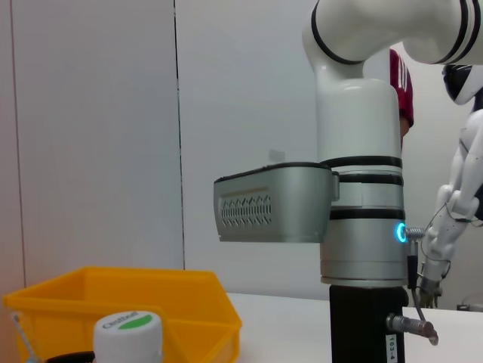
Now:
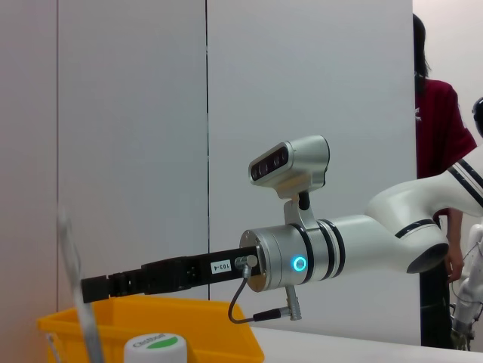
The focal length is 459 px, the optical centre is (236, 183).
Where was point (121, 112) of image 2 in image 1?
[84, 75]
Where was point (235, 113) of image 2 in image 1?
[206, 77]
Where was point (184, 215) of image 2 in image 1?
[156, 183]
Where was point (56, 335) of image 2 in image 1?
[22, 313]
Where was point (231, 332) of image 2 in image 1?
[208, 300]
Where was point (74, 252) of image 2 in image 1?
[40, 225]
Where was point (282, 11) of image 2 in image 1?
out of view
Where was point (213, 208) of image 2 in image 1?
[186, 176]
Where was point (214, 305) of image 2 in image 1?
[190, 275]
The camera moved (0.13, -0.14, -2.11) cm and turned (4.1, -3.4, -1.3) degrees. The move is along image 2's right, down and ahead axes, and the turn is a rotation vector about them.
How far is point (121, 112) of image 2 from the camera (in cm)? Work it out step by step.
Same point in image 1: (84, 75)
Lens distortion: small
With the camera's turn undone = (84, 75) rotated by (-4.1, 3.4, 1.3) degrees = (118, 108)
Disparity in y = 108 - 112 = -4 px, too small to triangulate
Estimated depth ≈ 70.6 cm
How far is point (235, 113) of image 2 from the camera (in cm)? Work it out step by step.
Same point in image 1: (206, 77)
Lens distortion: small
With the camera's turn undone = (206, 77) rotated by (-4.1, 3.4, 1.3) degrees = (236, 111)
Disparity in y = 111 - 113 = -2 px, too small to triangulate
Estimated depth ≈ 92.5 cm
